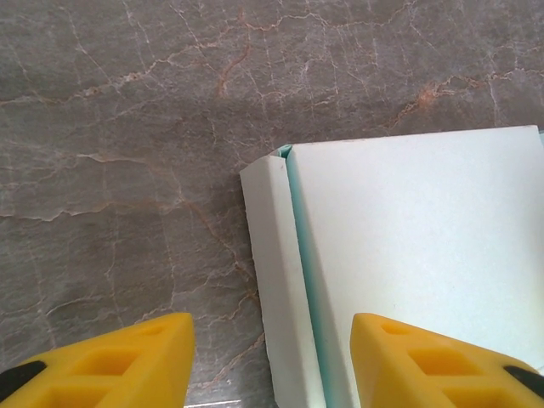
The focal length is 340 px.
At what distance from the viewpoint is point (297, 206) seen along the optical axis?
0.116 metres

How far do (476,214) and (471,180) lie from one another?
1.5 cm

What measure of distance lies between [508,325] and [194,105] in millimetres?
159

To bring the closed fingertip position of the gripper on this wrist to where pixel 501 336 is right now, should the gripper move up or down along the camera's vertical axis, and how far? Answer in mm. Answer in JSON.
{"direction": "down", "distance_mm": 18}

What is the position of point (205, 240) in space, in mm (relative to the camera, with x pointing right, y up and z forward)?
(-26, -15, 140)

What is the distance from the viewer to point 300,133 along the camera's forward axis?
0.532 ft

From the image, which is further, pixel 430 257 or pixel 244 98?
pixel 244 98

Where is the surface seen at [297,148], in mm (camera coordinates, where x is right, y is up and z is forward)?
(10, 20, 117)

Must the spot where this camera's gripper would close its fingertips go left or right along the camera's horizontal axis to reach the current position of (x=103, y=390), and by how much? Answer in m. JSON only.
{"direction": "left", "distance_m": 0.030}

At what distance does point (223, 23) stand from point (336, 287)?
0.125 meters

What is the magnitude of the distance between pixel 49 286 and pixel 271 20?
0.489ft

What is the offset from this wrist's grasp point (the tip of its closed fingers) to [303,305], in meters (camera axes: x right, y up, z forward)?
(0.011, 0.001, 0.019)

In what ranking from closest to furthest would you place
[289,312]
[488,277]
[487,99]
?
[289,312]
[488,277]
[487,99]

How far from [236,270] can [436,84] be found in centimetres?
16.4

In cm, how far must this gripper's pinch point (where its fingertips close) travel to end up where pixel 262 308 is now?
5.2

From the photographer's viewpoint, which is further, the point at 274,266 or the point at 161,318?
the point at 274,266

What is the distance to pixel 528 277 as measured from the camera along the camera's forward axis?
0.478 ft

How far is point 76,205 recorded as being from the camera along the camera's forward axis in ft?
0.405

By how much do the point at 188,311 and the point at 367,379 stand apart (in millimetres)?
79

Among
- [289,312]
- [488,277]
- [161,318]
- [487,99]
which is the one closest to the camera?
[161,318]

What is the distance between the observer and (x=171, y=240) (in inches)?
5.32

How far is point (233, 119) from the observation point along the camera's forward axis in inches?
5.90

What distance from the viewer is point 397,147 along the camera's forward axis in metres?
0.133

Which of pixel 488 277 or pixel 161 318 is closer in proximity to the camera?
pixel 161 318

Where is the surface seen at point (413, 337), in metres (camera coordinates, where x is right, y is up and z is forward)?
(0.033, -0.030, 0.074)

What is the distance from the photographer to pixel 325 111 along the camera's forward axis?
0.169 m

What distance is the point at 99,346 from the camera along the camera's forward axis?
71 mm
